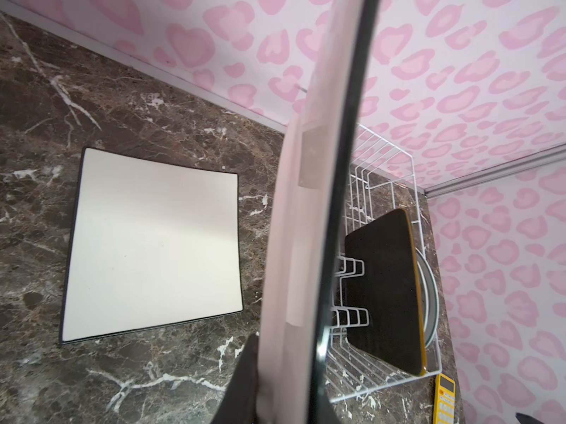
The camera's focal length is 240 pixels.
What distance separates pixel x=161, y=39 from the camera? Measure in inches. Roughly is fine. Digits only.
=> 14
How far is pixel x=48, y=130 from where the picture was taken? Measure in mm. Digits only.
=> 289
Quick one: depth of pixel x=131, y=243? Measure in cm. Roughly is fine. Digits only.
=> 30
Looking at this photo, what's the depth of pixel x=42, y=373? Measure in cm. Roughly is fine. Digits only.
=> 24
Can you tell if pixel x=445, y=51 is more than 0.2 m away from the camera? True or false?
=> true
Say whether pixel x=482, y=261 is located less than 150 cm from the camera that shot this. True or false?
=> true
